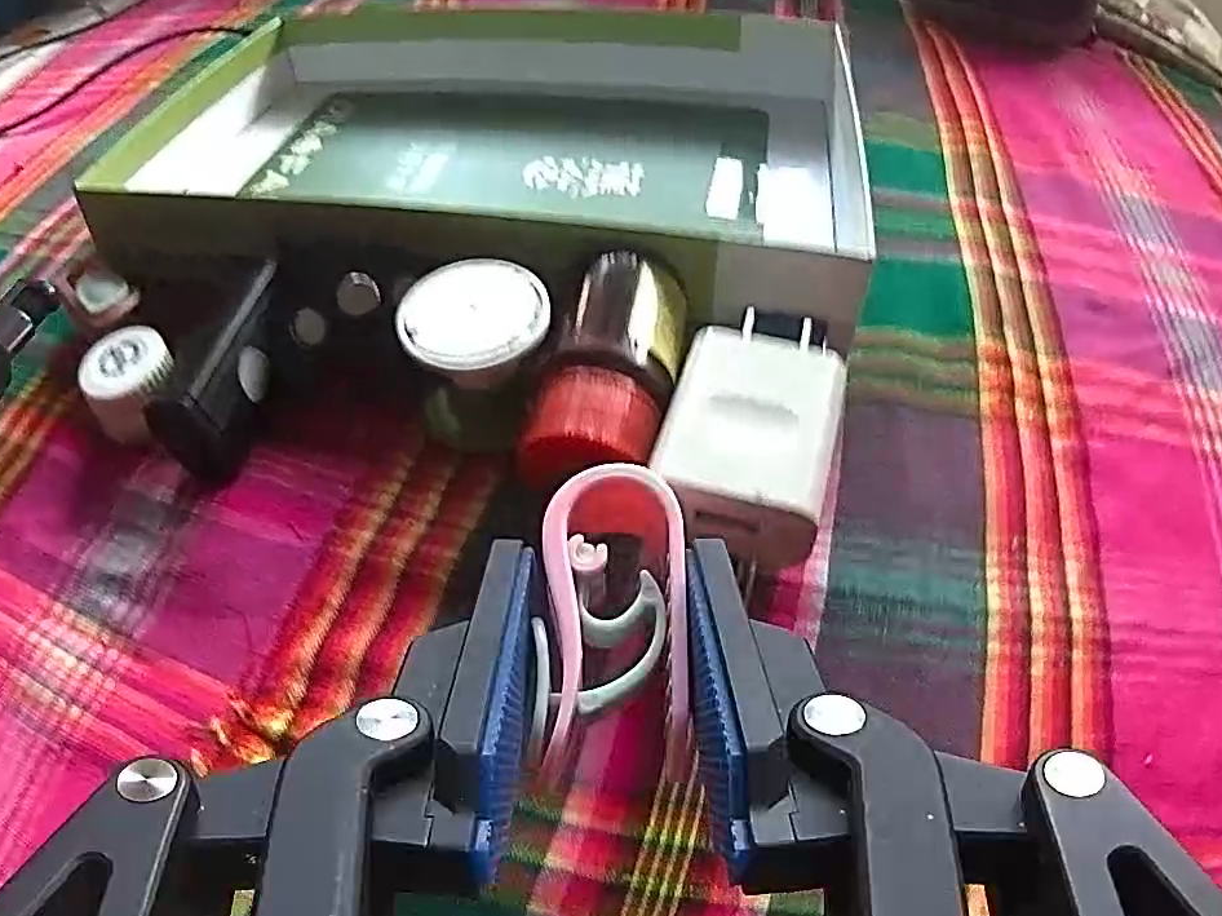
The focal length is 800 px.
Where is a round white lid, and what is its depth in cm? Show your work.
Location: (473, 312)
Edge pixels: (397, 334), (549, 297)
Apparent size = √((549 - 397)² + (334 - 297)²) = 156 px
Physical size ≈ 3.4 cm
Depth = focal length × physical size / apparent size = 800 × 3.4 / 156 = 17.4 cm
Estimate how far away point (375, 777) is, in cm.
7.0
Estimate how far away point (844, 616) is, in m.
0.15
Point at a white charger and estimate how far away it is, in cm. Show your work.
Location: (753, 416)
Edge pixels: (668, 409), (834, 471)
Apparent size = √((834 - 668)² + (471 - 409)²) = 177 px
Physical size ≈ 3.3 cm
Depth = focal length × physical size / apparent size = 800 × 3.3 / 177 = 14.9 cm
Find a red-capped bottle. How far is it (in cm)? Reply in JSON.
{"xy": [603, 379], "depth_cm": 16.3}
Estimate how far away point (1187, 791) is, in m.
0.11
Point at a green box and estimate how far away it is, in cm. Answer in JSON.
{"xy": [501, 144], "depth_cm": 28.2}
